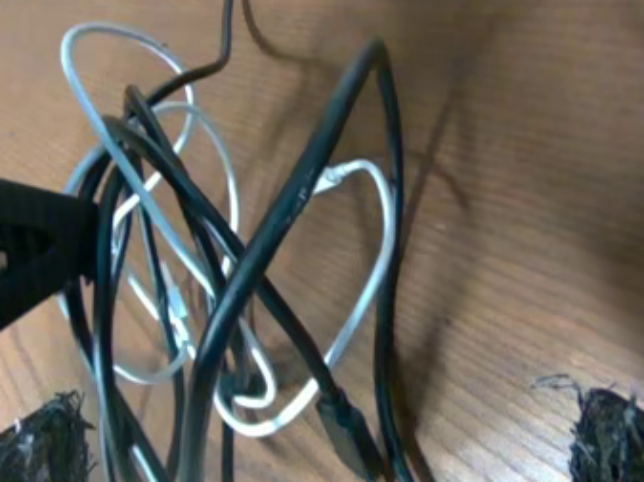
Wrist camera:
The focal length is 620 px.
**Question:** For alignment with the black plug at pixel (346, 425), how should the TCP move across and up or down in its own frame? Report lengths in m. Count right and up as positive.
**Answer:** [0.008, -0.052]

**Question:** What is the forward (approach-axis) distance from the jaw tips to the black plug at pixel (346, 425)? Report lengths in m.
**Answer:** 0.065

